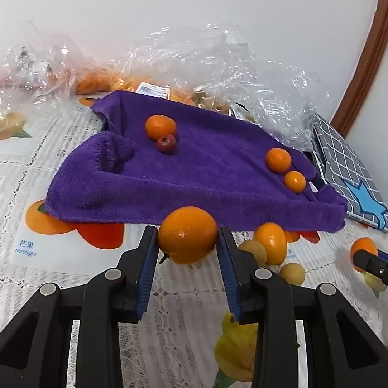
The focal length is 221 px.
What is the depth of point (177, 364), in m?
0.098
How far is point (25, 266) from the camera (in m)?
0.112
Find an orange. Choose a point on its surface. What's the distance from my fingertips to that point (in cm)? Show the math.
Where the fingertips would meet: at (186, 233), depth: about 13.1 cm
Orange: at (159, 126), depth: about 27.4 cm
Ahead = object depth - fingertip depth = 27.4 - 13.1 = 14.3 cm
Right of the fingertips: about -3.5 cm
Down from the fingertips: about -9.7 cm
Straight-line distance = sqrt(ahead^2 + right^2 + down^2) = sqrt(14.3^2 + (-3.5)^2 + (-9.7)^2) = 17.6 cm
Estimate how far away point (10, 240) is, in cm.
11.9
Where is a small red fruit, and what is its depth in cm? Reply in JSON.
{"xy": [166, 143], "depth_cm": 26.2}
